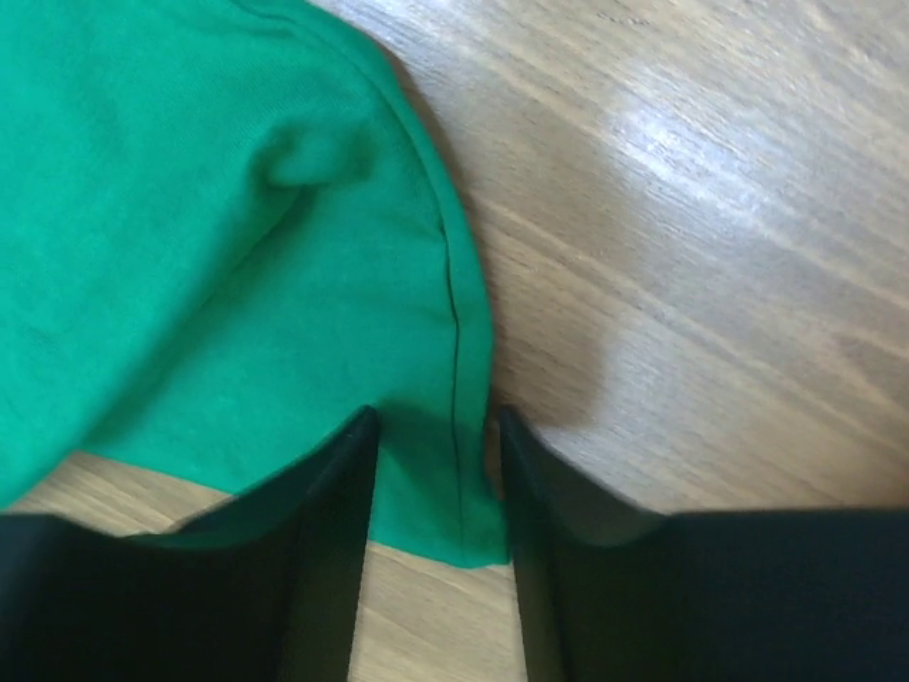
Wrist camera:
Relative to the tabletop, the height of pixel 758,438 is 0 mm.
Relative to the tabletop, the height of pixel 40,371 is 15 mm.
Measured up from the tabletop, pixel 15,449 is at 18 mm.
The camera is 132 mm above the tabletop.
